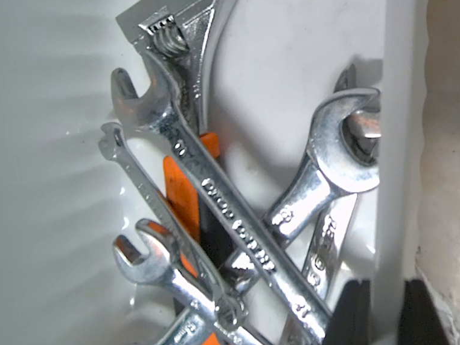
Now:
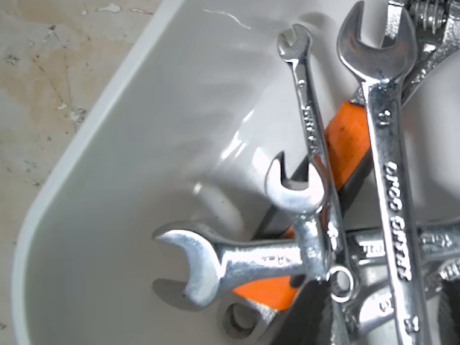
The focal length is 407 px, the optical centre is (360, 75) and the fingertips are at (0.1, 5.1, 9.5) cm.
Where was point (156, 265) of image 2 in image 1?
out of view
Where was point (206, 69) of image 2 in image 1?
[39, 212]
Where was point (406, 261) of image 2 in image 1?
[265, 254]
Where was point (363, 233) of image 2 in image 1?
[230, 256]
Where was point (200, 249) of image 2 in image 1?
out of view
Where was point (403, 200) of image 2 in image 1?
[234, 203]
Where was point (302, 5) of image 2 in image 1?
[99, 106]
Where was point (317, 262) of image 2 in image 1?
[208, 309]
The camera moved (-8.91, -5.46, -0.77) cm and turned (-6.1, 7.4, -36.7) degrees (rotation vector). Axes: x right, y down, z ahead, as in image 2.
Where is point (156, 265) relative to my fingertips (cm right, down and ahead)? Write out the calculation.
In image 1: out of view, so can't triangulate
Depth by eye ≈ 17.1 cm
Right of the camera ≈ -8.6 cm
Down from the camera ≈ 7.5 cm
Offset = (right, down, depth) − fingertips = (-8.6, 7.5, 17.1) − (0.1, 5.1, 9.5) = (-8.7, 2.4, 7.6) cm
Is that point where the fingertips would close? no
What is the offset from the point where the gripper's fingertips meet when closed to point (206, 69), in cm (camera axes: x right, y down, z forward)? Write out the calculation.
In image 1: (39, 212)
Lens distortion: small
Corrected for the turn = (39, 212) rotated by (6.1, -7.4, 36.7) degrees = (-61, -79)
Shift in x = -61 − 206 = -267 px
Pixels from centre = -61 − 360 = -421 px
Depth = (focal length × move right − pixels from centre × move ahead) / shift = (407 × (-8.91) − (-421) × (-0.77)) / (-267) = (-3626.37 − 324.17) / (-267) = -3950.54 / (-267) = 14.8 cm
Right of the camera = (x − centre x) × depth / focal length = (206 − 360) × 14.8 / 407 = -5.6 cm
Down from the camera = (y − centre y) × depth / focal length = (69 − 75) × 14.8 / 407 = -0.2 cm
Offset = (right, down, depth) − fingertips = (-5.6, -0.2, 14.8) − (0.1, 5.1, 9.5) = (-5.7, -5.3, 5.3) cm
Is that point where the fingertips would close? no
